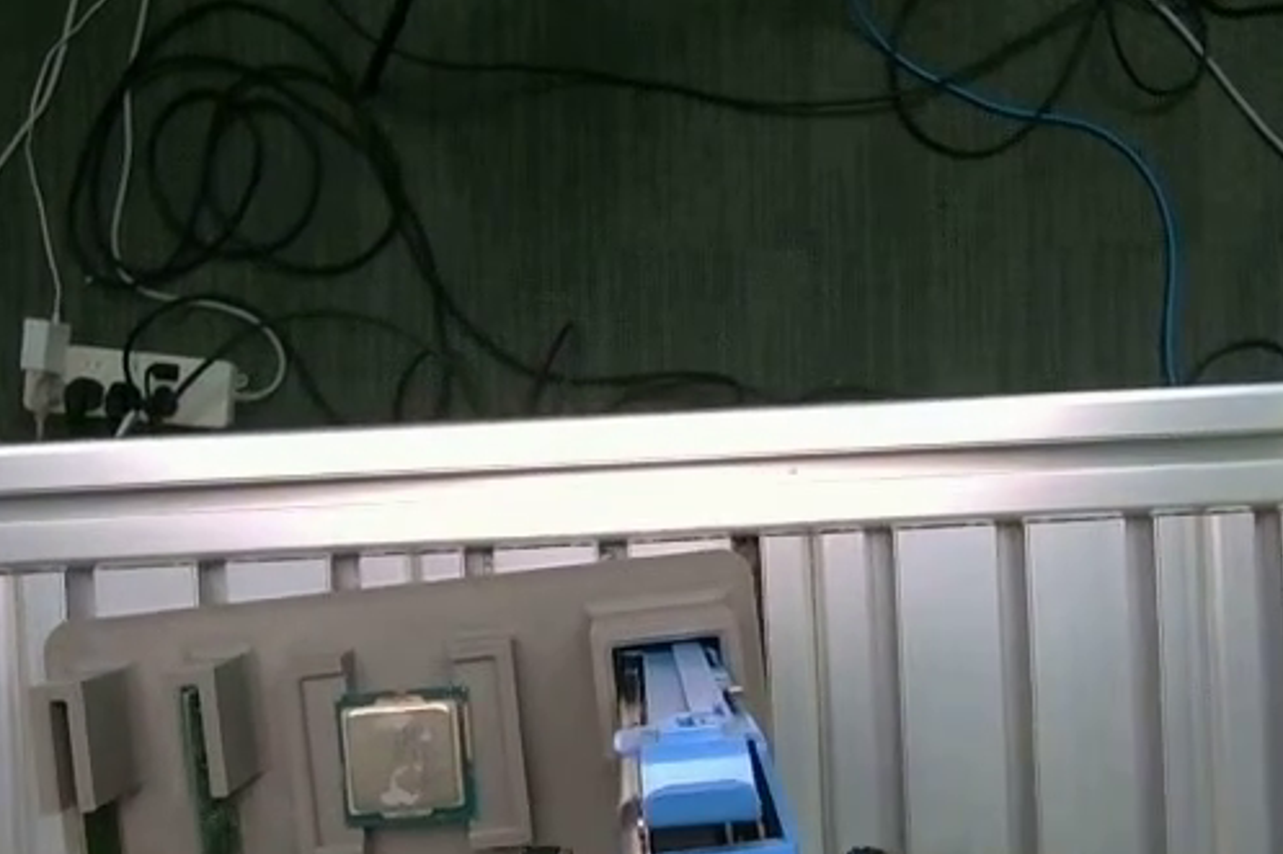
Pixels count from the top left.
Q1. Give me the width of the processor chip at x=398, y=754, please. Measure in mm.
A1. ~36 mm

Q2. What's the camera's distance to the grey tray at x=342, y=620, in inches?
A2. ~11.7 in

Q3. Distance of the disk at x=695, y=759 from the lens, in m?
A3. ~0.158 m

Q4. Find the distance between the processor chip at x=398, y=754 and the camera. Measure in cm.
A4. ~28.5 cm

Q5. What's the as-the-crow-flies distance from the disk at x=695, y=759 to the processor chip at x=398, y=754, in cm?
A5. ~15.2 cm

